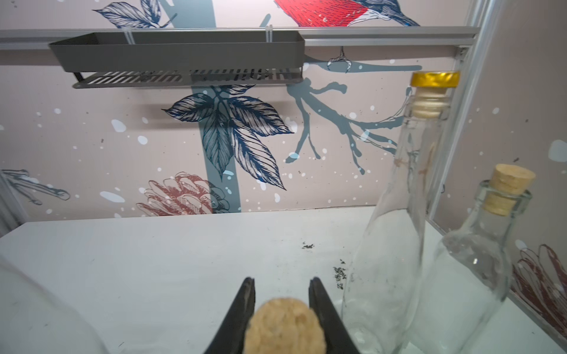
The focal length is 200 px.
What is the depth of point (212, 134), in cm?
53.4
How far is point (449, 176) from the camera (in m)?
0.55
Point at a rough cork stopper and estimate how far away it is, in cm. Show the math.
Position in the image: (284, 329)
Edge pixels: (248, 326), (319, 326)
Apparent size = 319 - 248 = 71 px
Actual size ≈ 2.4 cm
Distance from the camera = focal length · actual size / apparent size = 200 · 2.4 / 71 = 6.8 cm
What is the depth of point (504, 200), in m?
0.16
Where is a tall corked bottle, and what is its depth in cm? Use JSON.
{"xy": [465, 286], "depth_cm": 18.2}
